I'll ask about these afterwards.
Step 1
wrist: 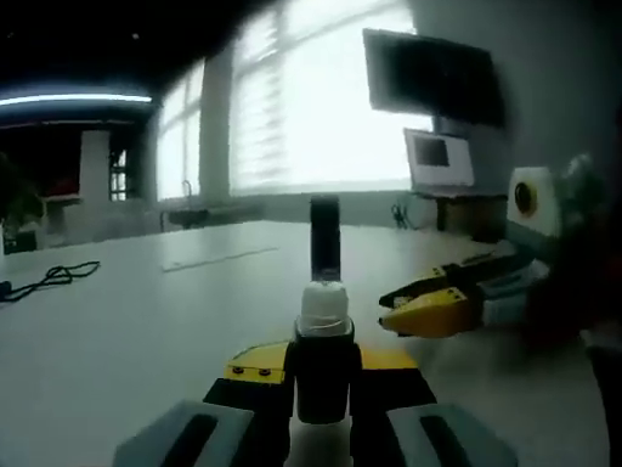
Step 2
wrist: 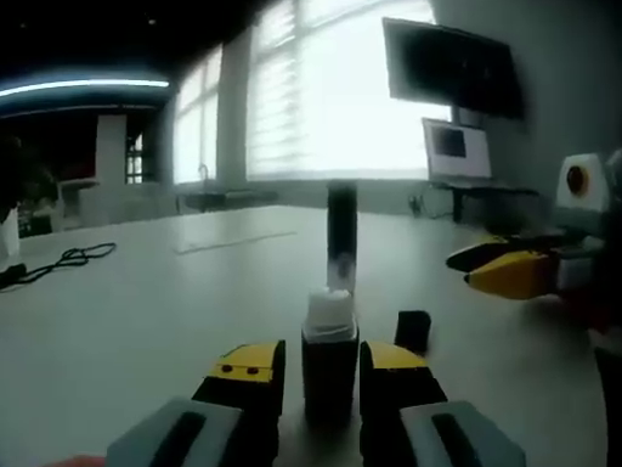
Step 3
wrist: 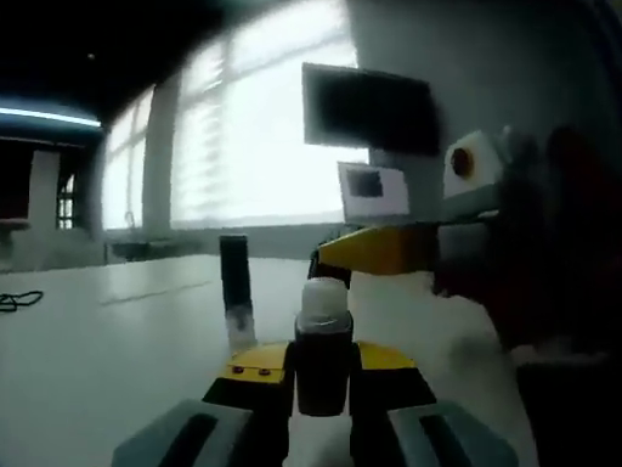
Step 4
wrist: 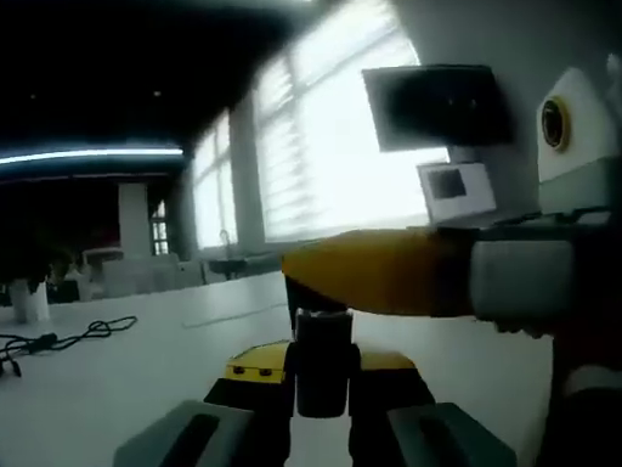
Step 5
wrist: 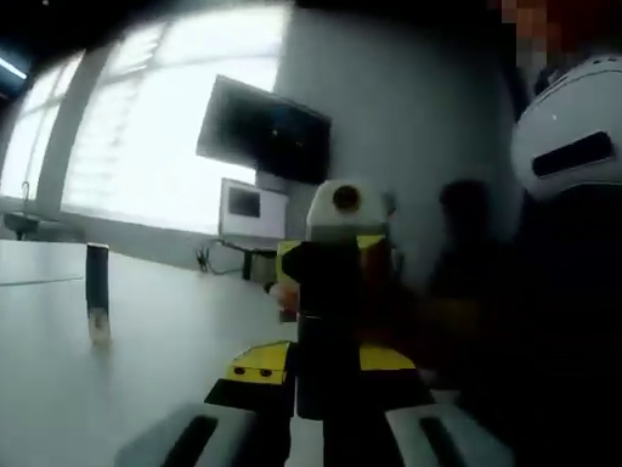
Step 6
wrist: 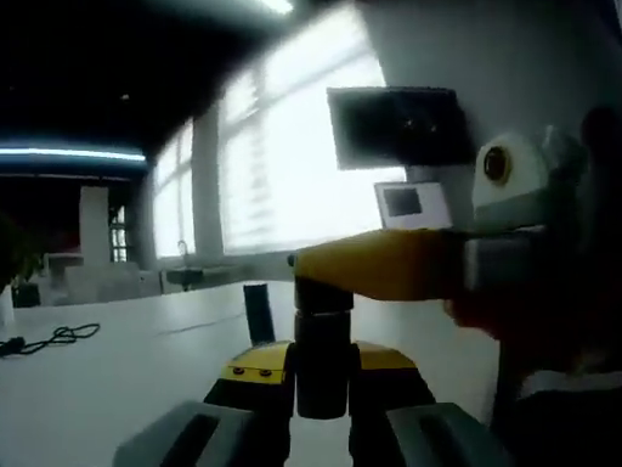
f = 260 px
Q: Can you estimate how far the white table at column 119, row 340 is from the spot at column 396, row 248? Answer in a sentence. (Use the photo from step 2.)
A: It comes to 18.0 inches.
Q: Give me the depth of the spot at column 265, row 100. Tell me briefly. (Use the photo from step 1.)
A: 71.6 inches from the camera.
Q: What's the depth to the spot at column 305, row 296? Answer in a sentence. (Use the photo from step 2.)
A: It's about 10.7 inches away.
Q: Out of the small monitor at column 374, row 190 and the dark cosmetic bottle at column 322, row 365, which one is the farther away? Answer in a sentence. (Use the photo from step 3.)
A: The small monitor sits farther back.
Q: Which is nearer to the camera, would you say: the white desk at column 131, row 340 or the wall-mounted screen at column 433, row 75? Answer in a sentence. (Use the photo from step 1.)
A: The white desk is in front.
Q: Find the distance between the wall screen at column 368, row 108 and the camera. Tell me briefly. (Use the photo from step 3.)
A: Close to 36.9 inches.
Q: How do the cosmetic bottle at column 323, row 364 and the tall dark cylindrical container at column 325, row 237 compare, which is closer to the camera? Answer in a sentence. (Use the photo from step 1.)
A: The cosmetic bottle is nearer the lens.
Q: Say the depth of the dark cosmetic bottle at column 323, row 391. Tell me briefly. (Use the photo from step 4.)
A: Roughly 3.9 inches.
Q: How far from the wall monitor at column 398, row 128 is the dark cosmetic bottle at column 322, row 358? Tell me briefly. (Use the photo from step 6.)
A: About 40.4 inches, straight-line.
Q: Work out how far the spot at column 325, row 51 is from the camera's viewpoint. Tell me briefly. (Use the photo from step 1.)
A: 55.6 inches or so.
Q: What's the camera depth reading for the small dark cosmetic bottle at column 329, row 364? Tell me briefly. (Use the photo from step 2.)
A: Around 3.9 inches.
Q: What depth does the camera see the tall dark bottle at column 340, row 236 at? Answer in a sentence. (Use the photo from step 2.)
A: The depth is 10.2 inches.
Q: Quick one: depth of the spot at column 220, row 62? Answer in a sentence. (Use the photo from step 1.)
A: I'd say 85.3 inches.
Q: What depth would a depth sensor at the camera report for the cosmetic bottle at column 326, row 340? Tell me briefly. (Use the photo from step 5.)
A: 3.9 inches.
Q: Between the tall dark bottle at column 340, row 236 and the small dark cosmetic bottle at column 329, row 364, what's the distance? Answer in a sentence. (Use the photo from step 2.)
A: The distance is about 6.7 inches.
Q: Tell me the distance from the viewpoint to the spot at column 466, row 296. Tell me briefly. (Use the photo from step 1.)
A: 5.6 inches.
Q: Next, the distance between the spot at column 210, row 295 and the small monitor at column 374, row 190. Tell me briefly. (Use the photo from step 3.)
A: Just about 31.0 inches.
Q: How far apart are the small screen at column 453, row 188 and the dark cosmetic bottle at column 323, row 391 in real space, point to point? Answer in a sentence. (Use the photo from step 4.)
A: They're about 39.2 inches apart.
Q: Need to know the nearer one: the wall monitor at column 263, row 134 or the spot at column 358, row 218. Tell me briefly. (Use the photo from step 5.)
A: The spot at column 358, row 218, I think.
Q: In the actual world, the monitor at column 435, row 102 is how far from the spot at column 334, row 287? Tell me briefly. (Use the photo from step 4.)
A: roughly 40.1 inches
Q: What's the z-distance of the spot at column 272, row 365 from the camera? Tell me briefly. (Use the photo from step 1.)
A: About 3.5 inches.
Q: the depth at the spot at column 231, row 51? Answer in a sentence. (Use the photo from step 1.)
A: It's roughly 80.2 inches from the lens.
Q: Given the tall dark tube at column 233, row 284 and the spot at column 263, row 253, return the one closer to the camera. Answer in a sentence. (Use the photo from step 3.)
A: That would be the tall dark tube at column 233, row 284.
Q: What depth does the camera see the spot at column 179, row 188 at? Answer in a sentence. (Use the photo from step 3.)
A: The camera is 78.2 inches from the spot at column 179, row 188.
